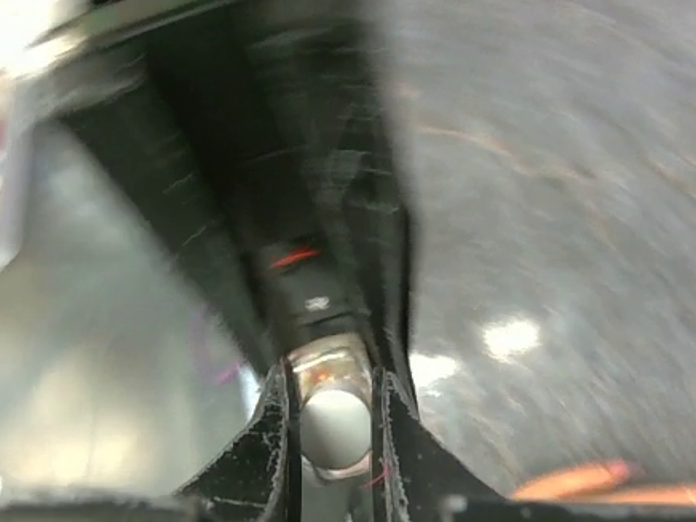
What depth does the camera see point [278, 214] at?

183 mm

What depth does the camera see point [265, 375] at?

165 mm

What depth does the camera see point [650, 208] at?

492 mm

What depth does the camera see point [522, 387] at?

475 mm

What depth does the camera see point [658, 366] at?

452 mm

